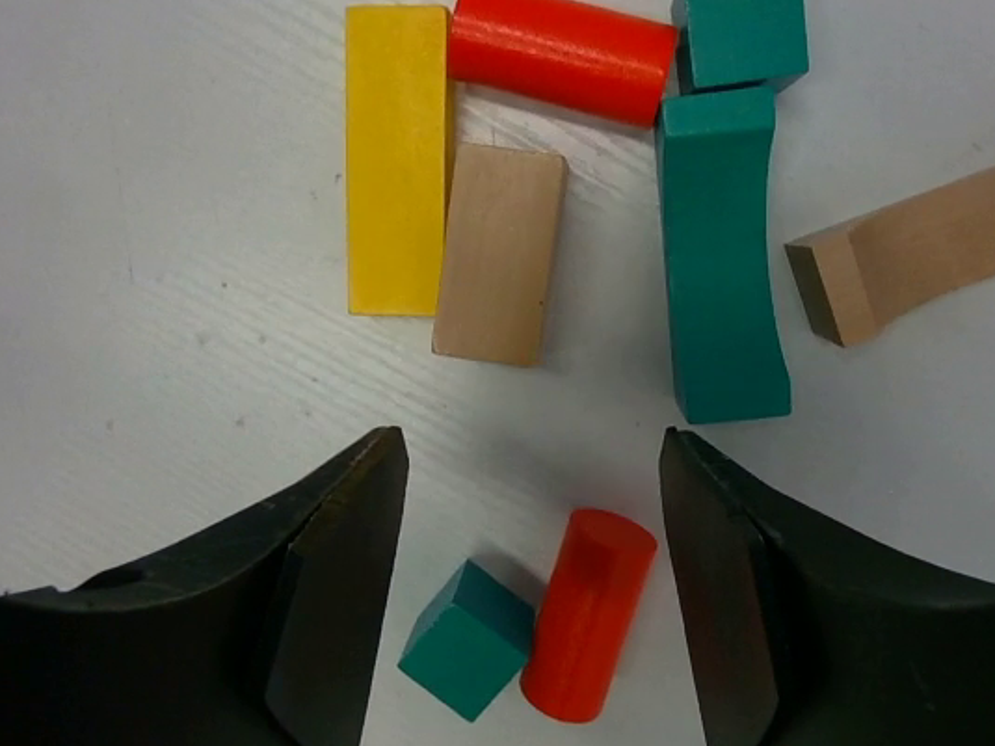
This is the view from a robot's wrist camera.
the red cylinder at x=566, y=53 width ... 0.9 inches
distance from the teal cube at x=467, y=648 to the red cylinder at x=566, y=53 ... 5.7 inches
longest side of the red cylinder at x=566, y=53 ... 1.9 inches
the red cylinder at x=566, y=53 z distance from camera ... 6.4 inches
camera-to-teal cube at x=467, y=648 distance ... 7.3 inches
